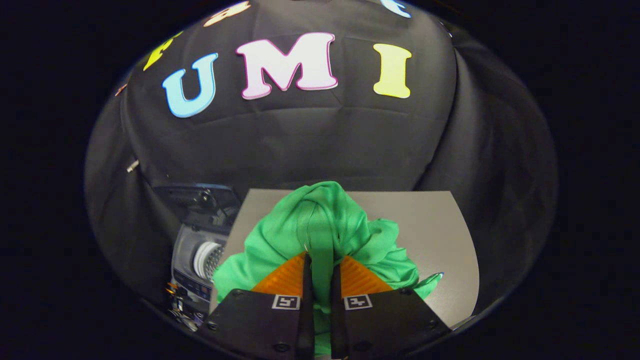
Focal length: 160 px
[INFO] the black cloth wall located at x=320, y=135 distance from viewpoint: 25.2 inches
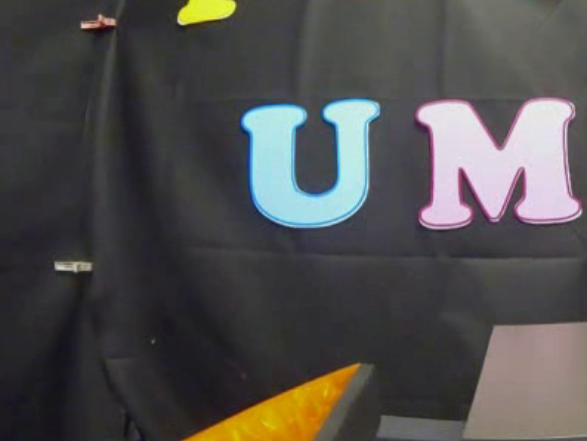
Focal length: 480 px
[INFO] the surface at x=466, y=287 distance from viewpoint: 38.4 inches
